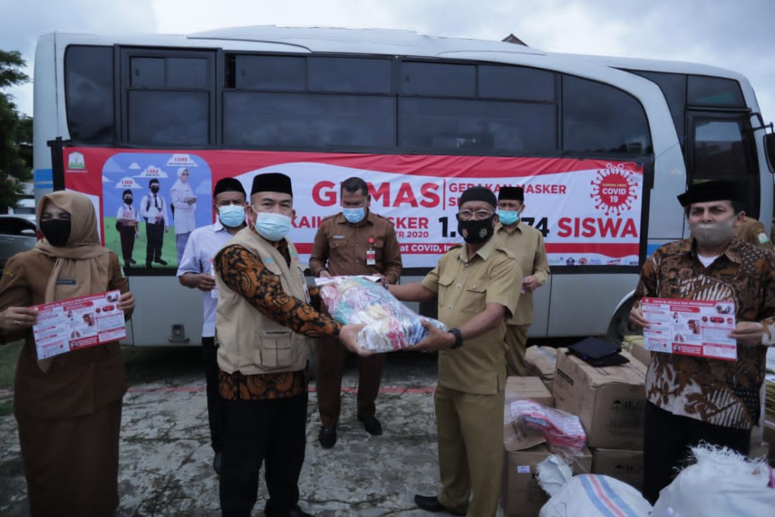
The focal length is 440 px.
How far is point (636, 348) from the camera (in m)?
3.658
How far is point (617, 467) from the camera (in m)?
2.828
